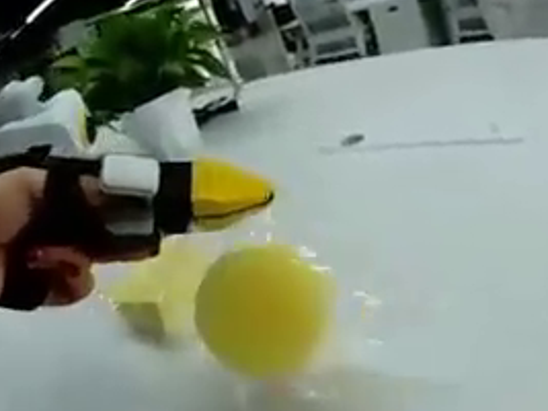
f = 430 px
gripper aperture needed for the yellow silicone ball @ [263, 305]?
The yellow silicone ball @ [263, 305] is roughly 0.074 metres across.
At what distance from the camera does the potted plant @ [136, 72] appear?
The depth of the potted plant @ [136, 72] is 0.767 metres.
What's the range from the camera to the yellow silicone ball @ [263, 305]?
The camera sees the yellow silicone ball @ [263, 305] at a depth of 0.231 metres.
